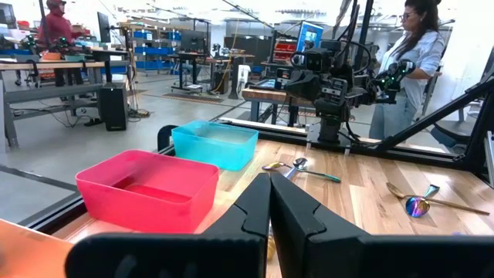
Your fingertips get to the pink bin at (162,190) if you move the hand 17.2 cm left, 18.9 cm down and 30.8 cm forward.
